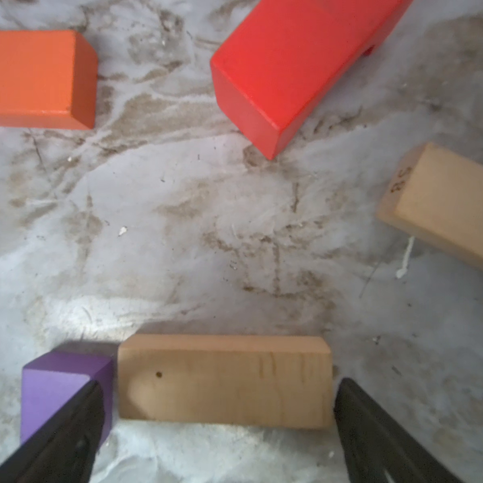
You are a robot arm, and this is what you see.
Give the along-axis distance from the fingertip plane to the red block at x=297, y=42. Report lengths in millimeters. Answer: 29
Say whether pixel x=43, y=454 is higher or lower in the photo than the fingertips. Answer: lower
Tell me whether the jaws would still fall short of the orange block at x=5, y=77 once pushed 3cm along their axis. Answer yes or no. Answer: yes
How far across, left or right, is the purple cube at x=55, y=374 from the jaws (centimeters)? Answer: left by 5.9
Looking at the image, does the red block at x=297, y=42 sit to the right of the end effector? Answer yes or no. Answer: yes
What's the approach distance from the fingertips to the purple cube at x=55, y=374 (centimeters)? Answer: 0.7
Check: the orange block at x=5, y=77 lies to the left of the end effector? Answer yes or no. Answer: yes
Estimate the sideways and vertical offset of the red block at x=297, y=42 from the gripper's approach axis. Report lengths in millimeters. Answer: right by 23 / up by 99
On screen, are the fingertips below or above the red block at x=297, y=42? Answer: below
